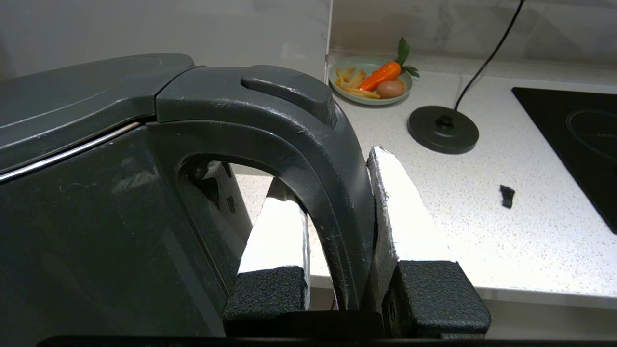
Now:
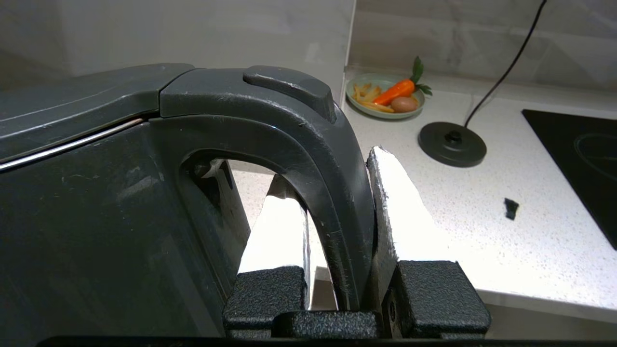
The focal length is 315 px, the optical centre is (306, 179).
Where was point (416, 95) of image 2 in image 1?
[402, 78]
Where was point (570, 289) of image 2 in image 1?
[571, 280]
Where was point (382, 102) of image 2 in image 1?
[368, 87]
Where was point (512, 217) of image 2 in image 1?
[508, 205]
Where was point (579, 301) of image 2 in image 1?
[581, 291]
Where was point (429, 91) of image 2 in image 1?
[416, 73]
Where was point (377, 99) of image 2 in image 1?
[362, 84]
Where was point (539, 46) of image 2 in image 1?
[529, 20]
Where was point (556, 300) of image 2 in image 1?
[558, 292]
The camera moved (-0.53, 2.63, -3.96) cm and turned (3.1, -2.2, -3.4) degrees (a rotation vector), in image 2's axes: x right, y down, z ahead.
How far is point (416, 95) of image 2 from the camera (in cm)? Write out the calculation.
Same point in image 1: (402, 78)
Lens distortion: small
Without the rotation = (402, 78) rotated by (-3.1, 2.2, 3.4) degrees = (419, 101)
Disparity in y = 101 − 95 = 6 px, too small to triangulate
Depth ≈ 79.7 cm
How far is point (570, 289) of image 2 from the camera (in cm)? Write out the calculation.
Same point in image 1: (571, 280)
Lens distortion: small
Without the rotation = (571, 280) rotated by (-3.1, 2.2, 3.4) degrees = (591, 320)
Disparity in y = 320 − 289 = 31 px
Pixels from centre = 320 − 179 = 141 px
Depth = (focal length × move down − pixels from centre × move ahead) ÷ disparity = (315 × 2.63 − 141 × (-3.96)) ÷ 31 = (828.45 − (-558.36)) ÷ 31 = 1386.81 ÷ 31 = 44.7 cm
